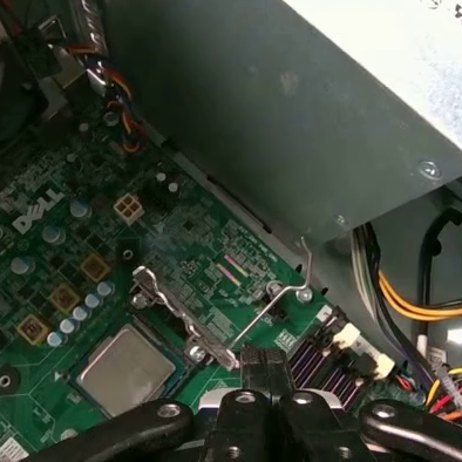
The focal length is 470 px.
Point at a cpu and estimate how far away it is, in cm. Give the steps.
Position in the image: (128, 369)
Edge pixels: (97, 403), (152, 345)
Size in pixels = √((152 - 97)² + (403 - 345)²) = 80 px
True size ≈ 3.3 cm
Distance = focal length · true size / size in pixels = 470 · 3.3 / 80 = 19.4 cm
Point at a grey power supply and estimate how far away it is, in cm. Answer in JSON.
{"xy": [330, 53], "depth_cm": 10.6}
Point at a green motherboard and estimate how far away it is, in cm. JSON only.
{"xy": [2, 287], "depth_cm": 21.1}
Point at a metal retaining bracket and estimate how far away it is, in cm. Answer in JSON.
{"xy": [168, 304], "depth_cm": 21.6}
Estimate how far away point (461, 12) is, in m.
0.11
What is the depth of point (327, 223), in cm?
18.3
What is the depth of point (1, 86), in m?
0.16
